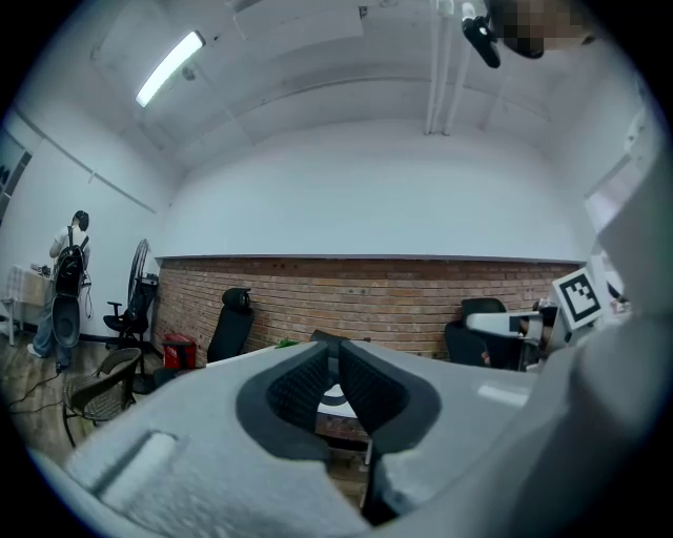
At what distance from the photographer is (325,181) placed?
1.224 metres

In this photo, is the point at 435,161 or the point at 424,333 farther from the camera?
the point at 435,161

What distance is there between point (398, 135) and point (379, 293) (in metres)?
1.538

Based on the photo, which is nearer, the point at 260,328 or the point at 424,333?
the point at 424,333

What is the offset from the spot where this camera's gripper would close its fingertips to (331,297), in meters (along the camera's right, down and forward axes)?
(-0.034, 0.175, 0.989)

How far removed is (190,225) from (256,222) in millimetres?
1124

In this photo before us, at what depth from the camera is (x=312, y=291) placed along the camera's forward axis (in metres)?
1.139

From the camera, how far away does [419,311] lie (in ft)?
3.129

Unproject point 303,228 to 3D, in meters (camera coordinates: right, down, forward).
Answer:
(-0.236, -0.271, 1.137)

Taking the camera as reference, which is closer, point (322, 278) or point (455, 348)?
point (455, 348)

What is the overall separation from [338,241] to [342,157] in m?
0.853

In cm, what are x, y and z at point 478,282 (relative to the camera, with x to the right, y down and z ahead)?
(102.6, 12.0, 90.7)

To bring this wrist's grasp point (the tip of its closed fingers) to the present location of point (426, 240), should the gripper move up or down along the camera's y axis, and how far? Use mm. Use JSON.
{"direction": "up", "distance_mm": 216}

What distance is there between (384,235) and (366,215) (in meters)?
0.193

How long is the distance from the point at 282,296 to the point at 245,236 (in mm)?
610

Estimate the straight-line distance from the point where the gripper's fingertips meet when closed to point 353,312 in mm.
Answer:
975

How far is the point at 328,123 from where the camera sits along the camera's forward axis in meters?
1.511

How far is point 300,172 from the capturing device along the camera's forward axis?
1.319 meters

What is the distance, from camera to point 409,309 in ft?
3.188

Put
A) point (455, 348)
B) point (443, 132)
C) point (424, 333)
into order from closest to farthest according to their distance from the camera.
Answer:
1. point (455, 348)
2. point (424, 333)
3. point (443, 132)

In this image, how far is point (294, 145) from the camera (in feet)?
4.850

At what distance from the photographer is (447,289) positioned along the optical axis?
0.950 metres

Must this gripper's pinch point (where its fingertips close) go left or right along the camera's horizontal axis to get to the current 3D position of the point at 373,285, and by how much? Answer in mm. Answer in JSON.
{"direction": "right", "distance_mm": 254}

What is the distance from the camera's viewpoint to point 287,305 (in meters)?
1.147

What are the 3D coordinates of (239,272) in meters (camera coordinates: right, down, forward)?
(-0.880, 0.067, 1.326)

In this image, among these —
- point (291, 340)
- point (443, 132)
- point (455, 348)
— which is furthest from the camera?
point (443, 132)

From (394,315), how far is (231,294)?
1.176 metres
